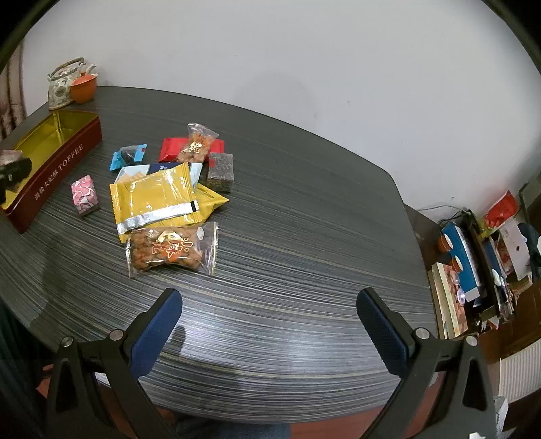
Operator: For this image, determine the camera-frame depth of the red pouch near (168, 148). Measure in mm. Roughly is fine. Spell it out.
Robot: two hundred eighty-three millimetres
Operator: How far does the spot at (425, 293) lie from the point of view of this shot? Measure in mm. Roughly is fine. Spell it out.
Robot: three hundred sixteen millimetres
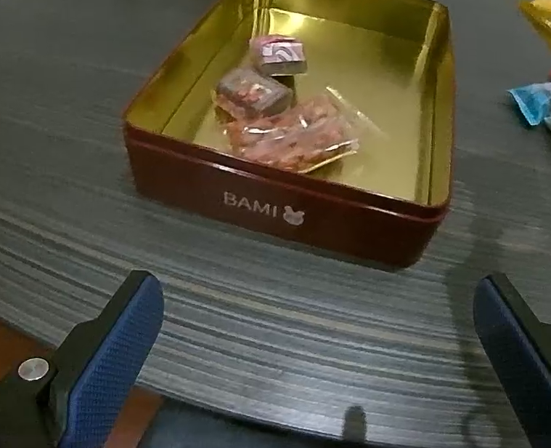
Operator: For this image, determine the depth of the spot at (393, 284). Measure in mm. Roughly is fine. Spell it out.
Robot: two hundred thirty-six millimetres
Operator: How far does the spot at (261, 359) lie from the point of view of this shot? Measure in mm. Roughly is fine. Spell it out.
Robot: two hundred eight millimetres
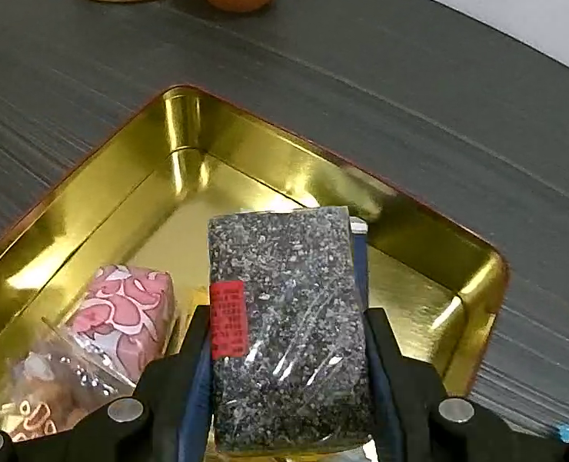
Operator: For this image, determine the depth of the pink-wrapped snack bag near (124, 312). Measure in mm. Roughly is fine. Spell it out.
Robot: one hundred sixty-eight millimetres
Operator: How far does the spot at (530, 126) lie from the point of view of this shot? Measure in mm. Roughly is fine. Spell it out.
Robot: two hundred ninety-three millimetres
